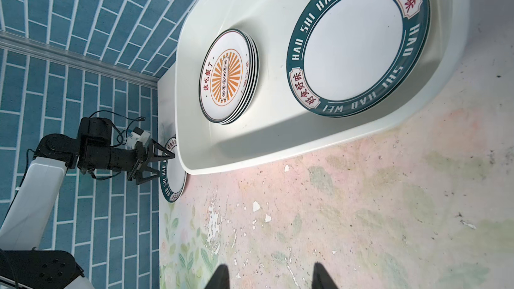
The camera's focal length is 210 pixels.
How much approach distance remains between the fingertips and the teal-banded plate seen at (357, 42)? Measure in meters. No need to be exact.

approx. 0.25 m

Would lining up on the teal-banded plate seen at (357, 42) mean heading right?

yes

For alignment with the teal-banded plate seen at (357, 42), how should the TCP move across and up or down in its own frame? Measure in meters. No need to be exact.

right by 0.12 m and up by 0.08 m

